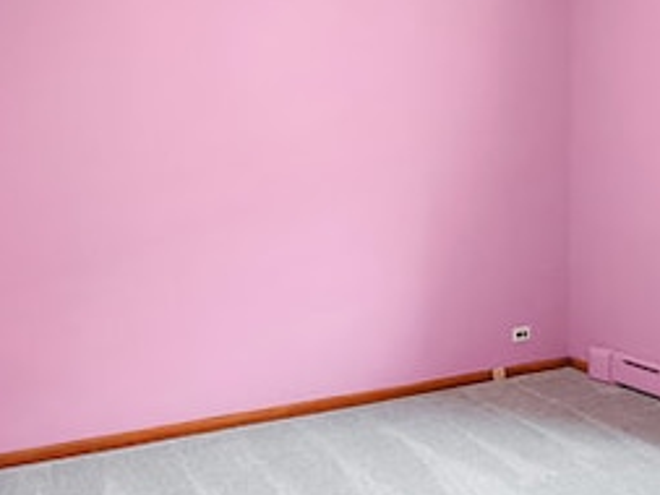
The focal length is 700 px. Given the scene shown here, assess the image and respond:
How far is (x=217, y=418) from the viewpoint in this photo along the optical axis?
3.59 meters

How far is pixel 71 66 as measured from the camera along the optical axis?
309cm

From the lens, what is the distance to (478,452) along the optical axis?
3345 mm

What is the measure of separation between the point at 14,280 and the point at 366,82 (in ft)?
6.65

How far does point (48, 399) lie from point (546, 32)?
3.50m

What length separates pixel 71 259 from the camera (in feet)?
10.5

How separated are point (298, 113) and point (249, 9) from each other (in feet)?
1.94

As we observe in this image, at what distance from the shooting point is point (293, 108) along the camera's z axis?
3609mm

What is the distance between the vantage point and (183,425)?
352cm

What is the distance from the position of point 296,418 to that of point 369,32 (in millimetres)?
2106

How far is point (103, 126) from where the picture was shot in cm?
319

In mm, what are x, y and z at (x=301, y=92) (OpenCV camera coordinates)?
(-153, -835, 3618)

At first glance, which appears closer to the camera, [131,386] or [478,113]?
[131,386]

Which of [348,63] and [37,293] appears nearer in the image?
[37,293]

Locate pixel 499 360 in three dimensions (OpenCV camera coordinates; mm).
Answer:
(1035, 664, 4388)

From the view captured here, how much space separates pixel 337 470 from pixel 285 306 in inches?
35.3

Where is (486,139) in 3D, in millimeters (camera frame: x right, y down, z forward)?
(950, -677, 4197)

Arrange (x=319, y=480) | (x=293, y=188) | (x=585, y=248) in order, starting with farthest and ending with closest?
1. (x=585, y=248)
2. (x=293, y=188)
3. (x=319, y=480)

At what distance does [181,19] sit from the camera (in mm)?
3278

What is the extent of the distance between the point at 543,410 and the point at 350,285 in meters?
1.22

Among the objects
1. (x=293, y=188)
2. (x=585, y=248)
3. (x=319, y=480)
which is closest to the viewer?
(x=319, y=480)

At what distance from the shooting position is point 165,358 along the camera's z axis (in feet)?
11.3

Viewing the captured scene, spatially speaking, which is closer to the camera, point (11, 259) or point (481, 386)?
point (11, 259)
